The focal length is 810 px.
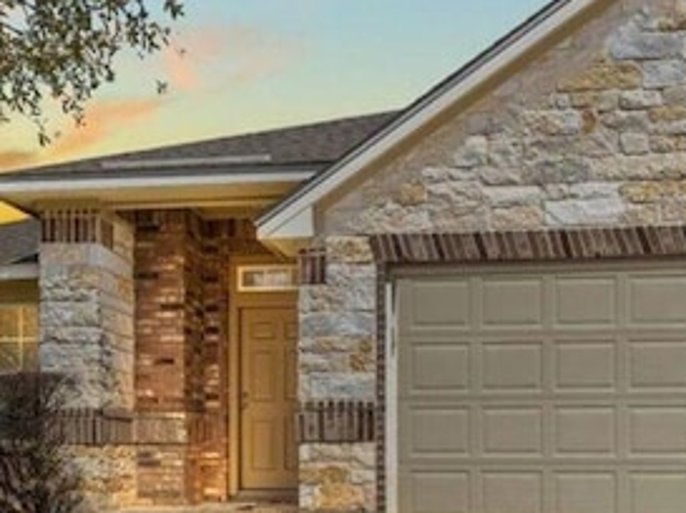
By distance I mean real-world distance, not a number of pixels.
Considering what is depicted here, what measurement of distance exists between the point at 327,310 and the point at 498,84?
2.91 m

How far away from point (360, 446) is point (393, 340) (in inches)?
44.9

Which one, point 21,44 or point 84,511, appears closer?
point 21,44

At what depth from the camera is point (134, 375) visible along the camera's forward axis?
10.9 metres

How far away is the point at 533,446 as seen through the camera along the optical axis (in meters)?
7.95

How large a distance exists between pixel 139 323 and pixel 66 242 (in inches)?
51.4

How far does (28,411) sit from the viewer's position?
9757mm

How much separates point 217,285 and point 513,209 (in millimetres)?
4711

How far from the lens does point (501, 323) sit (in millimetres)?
8200

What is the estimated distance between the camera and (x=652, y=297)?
25.5ft

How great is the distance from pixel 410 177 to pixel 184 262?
376cm

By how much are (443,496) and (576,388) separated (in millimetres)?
1780

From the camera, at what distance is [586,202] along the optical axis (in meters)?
7.94

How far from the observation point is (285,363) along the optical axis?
1105 centimetres

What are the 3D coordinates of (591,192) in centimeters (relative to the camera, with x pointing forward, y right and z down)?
(794, 251, -64)

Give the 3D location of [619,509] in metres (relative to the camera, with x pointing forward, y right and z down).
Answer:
(7.64, 2.78, 2.55)

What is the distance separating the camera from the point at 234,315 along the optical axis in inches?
445

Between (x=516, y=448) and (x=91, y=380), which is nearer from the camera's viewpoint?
(x=516, y=448)

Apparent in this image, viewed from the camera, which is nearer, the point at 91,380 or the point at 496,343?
the point at 496,343

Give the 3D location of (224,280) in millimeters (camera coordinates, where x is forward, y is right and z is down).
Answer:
(11336, -1512, 360)

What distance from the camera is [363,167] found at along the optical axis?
852cm
